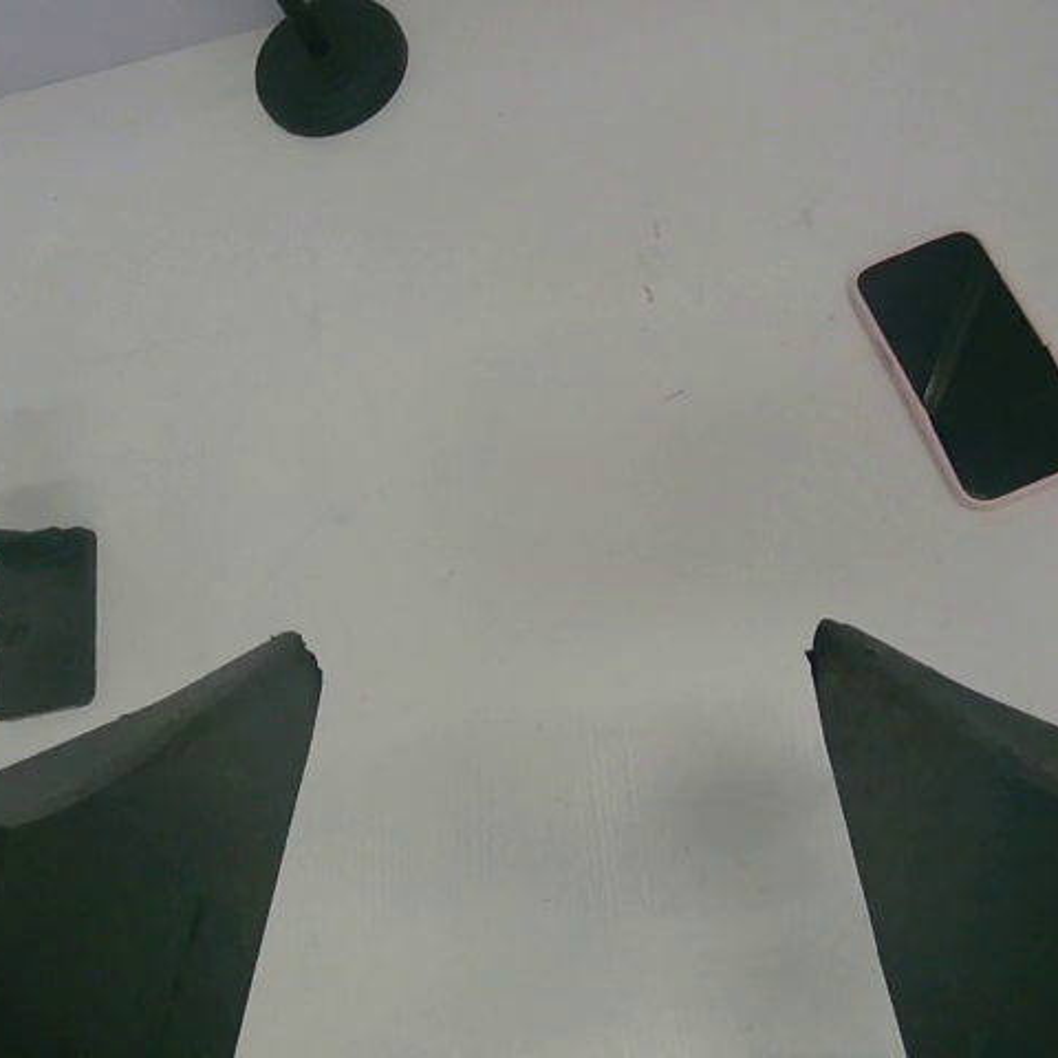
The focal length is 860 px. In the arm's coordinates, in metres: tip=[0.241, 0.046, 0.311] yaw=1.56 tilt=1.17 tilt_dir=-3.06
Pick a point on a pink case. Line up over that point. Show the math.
Pink case: pixel (977, 366)
Spot straight below the gripper: (692, 739)
Error right in the image ≈ 0.153 m
Error up in the image ≈ 0.183 m
Image right, in the arm's axes = (cos(yaw), sin(yaw)) = (cos(1.56), sin(1.56)) = (0.011, 1.000)
Image up, in the arm's axes = (-sin(yaw), cos(yaw)) = (-1.000, 0.011)
Move = error right × image right + error up × image up = 0.153 × (0.011, 1.000) + 0.183 × (-1.000, 0.011) = (-0.181, 0.155) m
Target = tip + move = (0.241, 0.046) + (-0.181, 0.155) = (0.060, 0.201) m
Length of the move = √((-0.181)² + 0.155²) = 0.238 m
Lined up already (within 0.02 m)? 0.238 ≥ 0.02, so no
